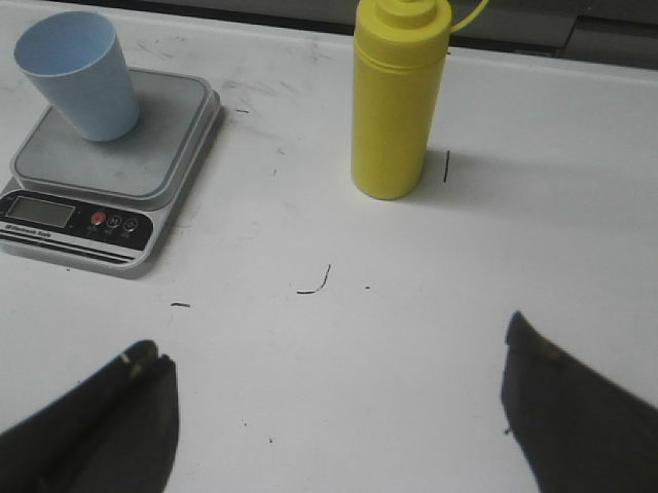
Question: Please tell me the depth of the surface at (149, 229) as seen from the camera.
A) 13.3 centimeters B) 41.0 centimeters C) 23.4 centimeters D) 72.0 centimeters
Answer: B) 41.0 centimeters

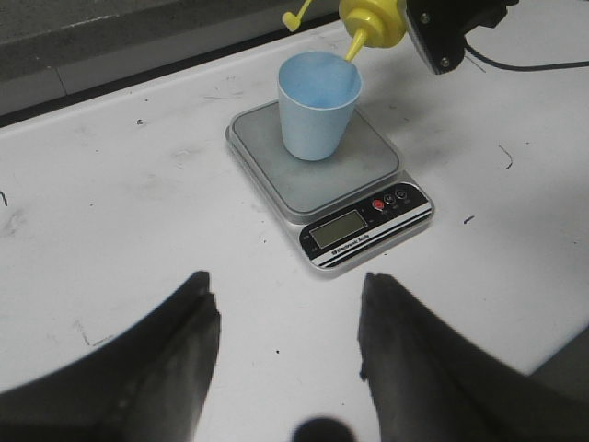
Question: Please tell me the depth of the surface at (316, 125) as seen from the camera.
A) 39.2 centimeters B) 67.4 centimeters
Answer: A) 39.2 centimeters

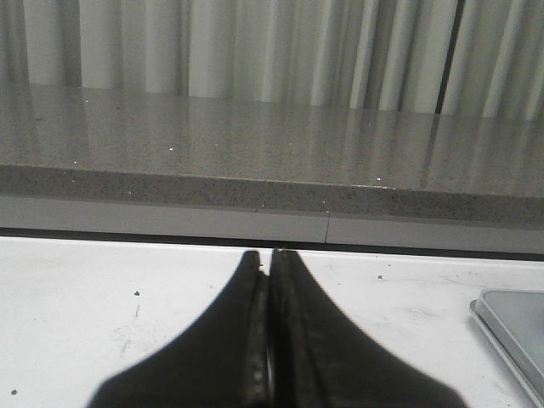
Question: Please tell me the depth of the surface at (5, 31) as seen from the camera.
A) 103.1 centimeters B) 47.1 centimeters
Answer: A) 103.1 centimeters

